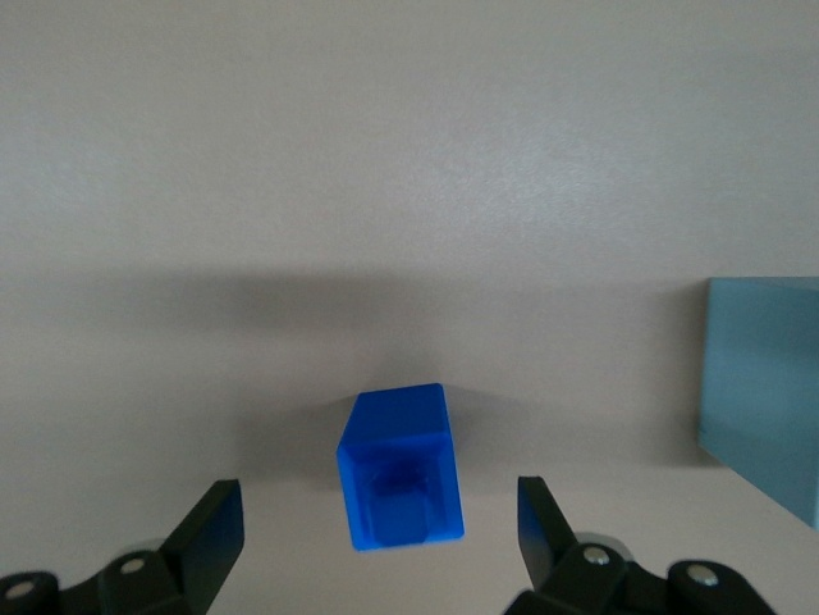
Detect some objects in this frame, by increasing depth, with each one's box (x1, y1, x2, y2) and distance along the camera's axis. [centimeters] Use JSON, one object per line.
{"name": "blue block", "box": [337, 384, 465, 551], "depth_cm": 18.4}
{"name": "blue block", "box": [700, 278, 819, 529], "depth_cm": 20.7}

